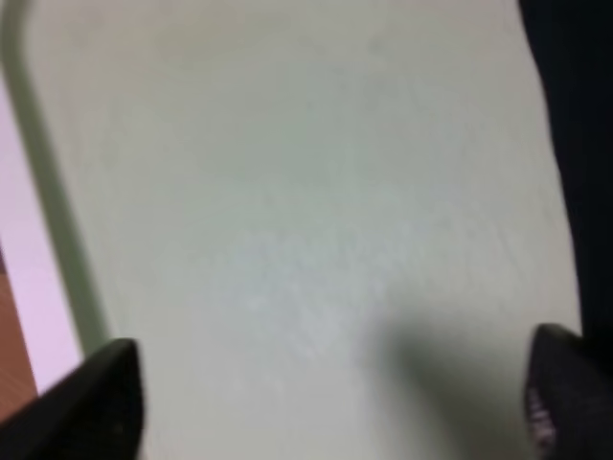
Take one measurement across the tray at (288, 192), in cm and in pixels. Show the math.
Actual size: about 18.9 cm
Edge pixels: (80, 230), (567, 230)
Apparent size = 567 - 80 = 487 px
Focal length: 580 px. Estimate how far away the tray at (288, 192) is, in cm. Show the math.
Distance from the camera = focal length * actual size / apparent size = 580 * 18.9 / 487 = 22.5 cm
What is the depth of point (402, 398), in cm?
19.0
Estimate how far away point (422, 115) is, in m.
0.199
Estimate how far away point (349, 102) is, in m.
0.210
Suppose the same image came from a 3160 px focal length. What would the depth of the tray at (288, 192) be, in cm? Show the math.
Distance from the camera = focal length * actual size / apparent size = 3160 * 18.9 / 487 = 122.6 cm
